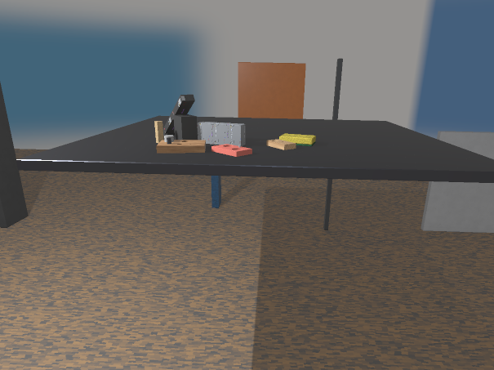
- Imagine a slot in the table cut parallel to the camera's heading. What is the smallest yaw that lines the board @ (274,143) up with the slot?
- about 34 degrees
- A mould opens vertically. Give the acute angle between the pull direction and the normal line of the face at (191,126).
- about 90 degrees
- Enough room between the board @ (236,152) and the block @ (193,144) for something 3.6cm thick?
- no
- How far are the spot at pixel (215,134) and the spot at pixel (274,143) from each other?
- about 19.9cm
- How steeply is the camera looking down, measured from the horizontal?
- about 17 degrees
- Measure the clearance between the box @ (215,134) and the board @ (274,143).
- about 7.2cm
